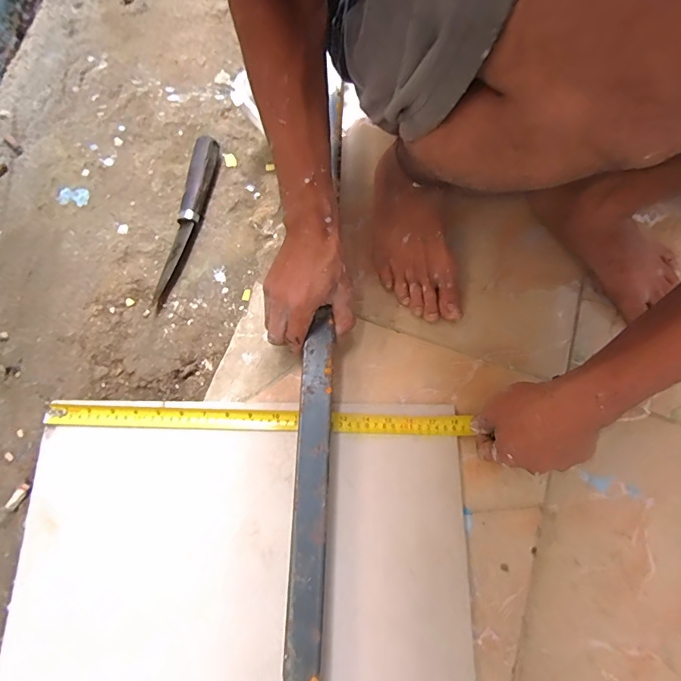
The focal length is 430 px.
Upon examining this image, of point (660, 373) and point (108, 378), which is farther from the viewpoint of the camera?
point (108, 378)

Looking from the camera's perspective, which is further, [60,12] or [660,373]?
[60,12]

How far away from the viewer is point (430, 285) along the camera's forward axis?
0.523m

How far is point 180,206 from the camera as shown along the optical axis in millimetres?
588

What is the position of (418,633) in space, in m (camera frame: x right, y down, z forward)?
(0.079, 0.296, 0.439)

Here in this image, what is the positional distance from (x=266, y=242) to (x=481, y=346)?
12.07 inches

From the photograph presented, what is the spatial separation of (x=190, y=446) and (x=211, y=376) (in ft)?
0.277

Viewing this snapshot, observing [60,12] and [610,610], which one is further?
[60,12]

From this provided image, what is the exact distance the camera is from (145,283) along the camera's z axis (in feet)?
1.803

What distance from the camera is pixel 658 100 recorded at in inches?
6.34

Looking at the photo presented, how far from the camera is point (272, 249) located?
1.850 ft

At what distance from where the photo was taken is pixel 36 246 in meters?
0.572

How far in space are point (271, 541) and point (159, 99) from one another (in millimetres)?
637

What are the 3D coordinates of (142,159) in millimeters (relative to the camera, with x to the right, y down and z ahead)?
(-281, -257, 618)

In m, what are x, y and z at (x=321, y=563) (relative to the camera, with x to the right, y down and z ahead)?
(-0.018, 0.209, 0.409)

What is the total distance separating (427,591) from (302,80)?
512 mm

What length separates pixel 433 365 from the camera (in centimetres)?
53.1

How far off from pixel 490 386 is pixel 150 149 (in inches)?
22.44

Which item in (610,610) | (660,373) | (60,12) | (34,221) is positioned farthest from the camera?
(60,12)

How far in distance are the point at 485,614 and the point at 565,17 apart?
500mm

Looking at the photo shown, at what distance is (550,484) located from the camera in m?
0.498

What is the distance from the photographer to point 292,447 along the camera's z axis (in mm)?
484

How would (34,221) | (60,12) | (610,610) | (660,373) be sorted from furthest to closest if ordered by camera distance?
(60,12) → (34,221) → (610,610) → (660,373)
